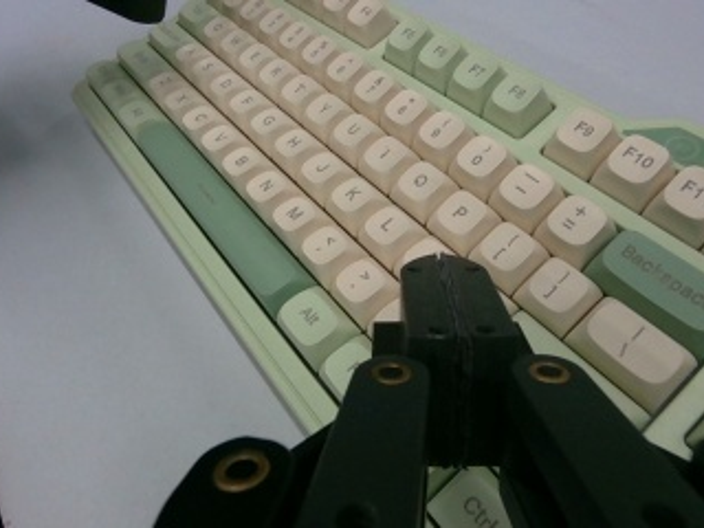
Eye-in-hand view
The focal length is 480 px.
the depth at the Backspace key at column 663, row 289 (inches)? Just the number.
4.5
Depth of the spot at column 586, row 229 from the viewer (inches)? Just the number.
5.1
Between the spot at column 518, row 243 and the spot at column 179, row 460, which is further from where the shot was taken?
spot at column 179, row 460
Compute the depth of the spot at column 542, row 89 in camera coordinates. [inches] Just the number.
6.1
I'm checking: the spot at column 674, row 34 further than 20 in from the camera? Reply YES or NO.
NO.
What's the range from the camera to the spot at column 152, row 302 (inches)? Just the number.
7.9
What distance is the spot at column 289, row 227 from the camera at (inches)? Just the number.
6.4
